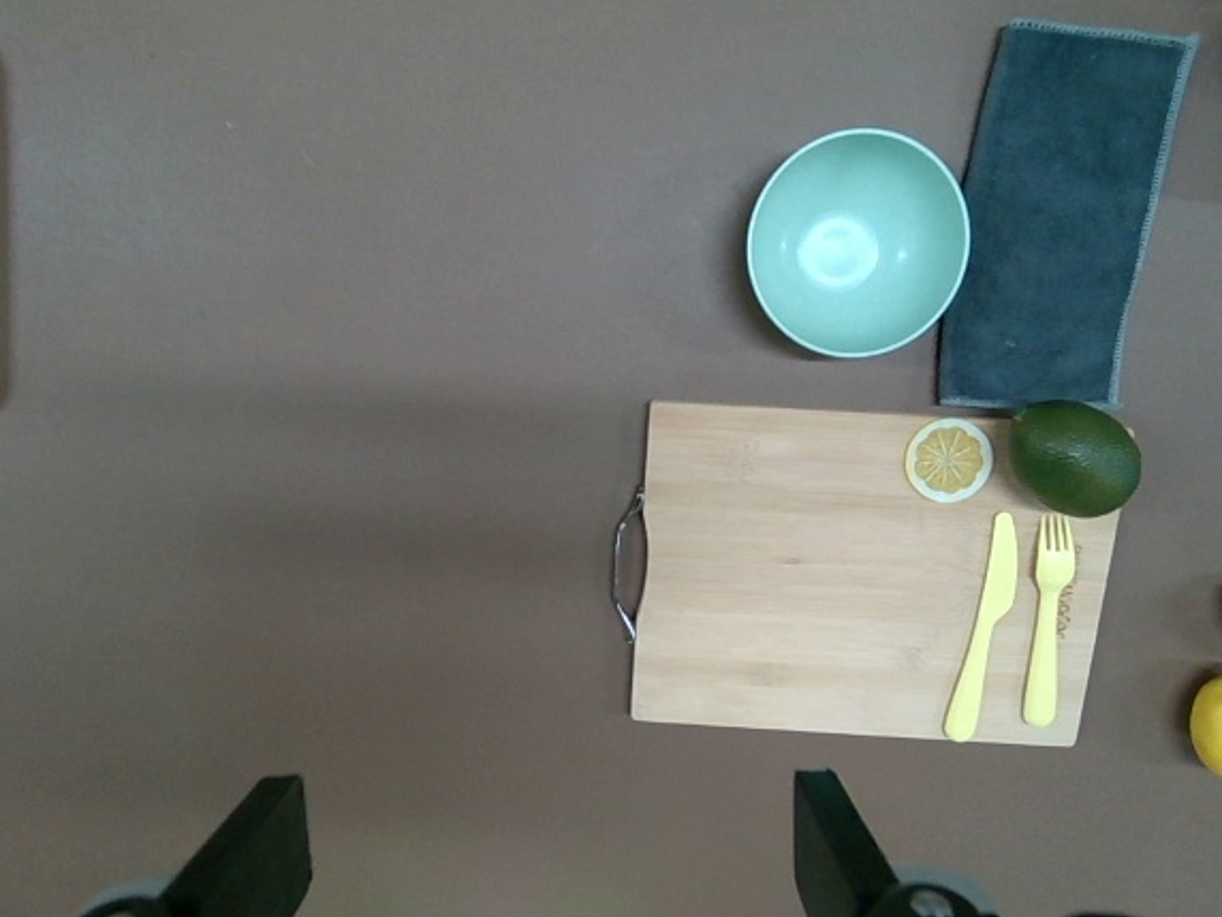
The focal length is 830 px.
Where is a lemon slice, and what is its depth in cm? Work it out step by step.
Pixel: (951, 449)
Opposite edges: (906, 460), (992, 460)
Span in pixels = 992 - 906 = 86 px
True span ~ 5.8 cm
Distance = focal length * true span / span in pixels = 830 * 5.8 / 86 = 56.0 cm
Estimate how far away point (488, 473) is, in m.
0.586
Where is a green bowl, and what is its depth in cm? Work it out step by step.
Pixel: (855, 251)
Opposite edges: (858, 129), (858, 355)
Span in pixels = 355 - 129 = 226 px
True span ~ 13.5 cm
Distance = focal length * true span / span in pixels = 830 * 13.5 / 226 = 49.6 cm
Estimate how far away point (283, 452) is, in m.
0.588
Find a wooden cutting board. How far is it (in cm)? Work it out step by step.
Pixel: (808, 603)
Opposite edges: (646, 560), (1104, 585)
Span in pixels = sqrt((1104 - 646)**2 + (585 - 560)**2) = 459 px
True span ~ 32.5 cm
Distance = focal length * true span / span in pixels = 830 * 32.5 / 459 = 58.8 cm
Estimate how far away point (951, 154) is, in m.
0.534
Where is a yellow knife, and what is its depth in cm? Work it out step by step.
Pixel: (998, 588)
Opposite edges: (959, 741), (1014, 519)
Span in pixels = sqrt((1014 - 959)**2 + (741 - 519)**2) = 229 px
True span ~ 16.8 cm
Distance = focal length * true span / span in pixels = 830 * 16.8 / 229 = 60.9 cm
